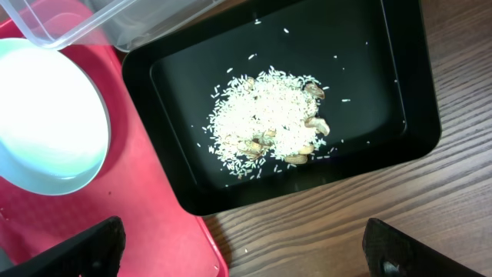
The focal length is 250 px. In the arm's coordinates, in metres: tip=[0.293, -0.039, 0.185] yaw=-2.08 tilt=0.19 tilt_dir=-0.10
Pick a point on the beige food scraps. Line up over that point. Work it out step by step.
Beige food scraps: pixel (268, 122)
Where the gripper would land: (257, 127)
Offset right in the picture ≈ 0.011 m
Offset up in the picture ≈ 0.006 m
Picture right, in the arm's axes = (cos(yaw), sin(yaw)) = (cos(-2.08), sin(-2.08)) = (-0.487, -0.873)
Picture up, in the arm's axes = (-sin(yaw), cos(yaw)) = (0.873, -0.487)
Move = offset right × picture right + offset up × picture up = 0.011 × (-0.487, -0.873) + 0.006 × (0.873, -0.487) = (0.000, -0.013) m
Target = tip + move = (0.293, -0.039) + (0.000, -0.013) = (0.293, -0.052) m
Length of the move = √(0.000² + (-0.013)²) = 0.013 m
Lined up already (within 0.02 m)? 0.013 < 0.02, so yes
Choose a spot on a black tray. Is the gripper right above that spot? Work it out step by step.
Black tray: pixel (384, 91)
Where the gripper would land: (257, 127)
Offset right in the picture ≈ 0.131 m
Offset up in the picture ≈ 0.040 m
Picture right, in the arm's axes = (cos(yaw), sin(yaw)) = (cos(-2.08), sin(-2.08)) = (-0.487, -0.873)
Picture up, in the arm's axes = (-sin(yaw), cos(yaw)) = (0.873, -0.487)
Move = offset right × picture right + offset up × picture up = 0.131 × (-0.487, -0.873) + 0.040 × (0.873, -0.487) = (-0.029, -0.134) m
Target = tip + move = (0.293, -0.039) + (-0.029, -0.134) = (0.264, -0.173) m
Length of the move = √((-0.029)² + (-0.134)²) = 0.137 m
Lined up (within 0.02 m)? 0.137 ≥ 0.02, so no
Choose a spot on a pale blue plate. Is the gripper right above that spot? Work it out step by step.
Pale blue plate: pixel (46, 122)
Where the gripper would land: (257, 127)
Offset right in the picture ≈ -0.260 m
Offset up in the picture ≈ 0.000 m
Picture right, in the arm's axes = (cos(yaw), sin(yaw)) = (cos(-2.08), sin(-2.08)) = (-0.487, -0.873)
Picture up, in the arm's axes = (-sin(yaw), cos(yaw)) = (0.873, -0.487)
Move = offset right × picture right + offset up × picture up = -0.260 × (-0.487, -0.873) + 0.000 × (0.873, -0.487) = (0.127, 0.227) m
Target = tip + move = (0.293, -0.039) + (0.127, 0.227) = (0.420, 0.188) m
Length of the move = √(0.127² + 0.227²) = 0.260 m
Lined up (within 0.02 m)? 0.260 ≥ 0.02, so no
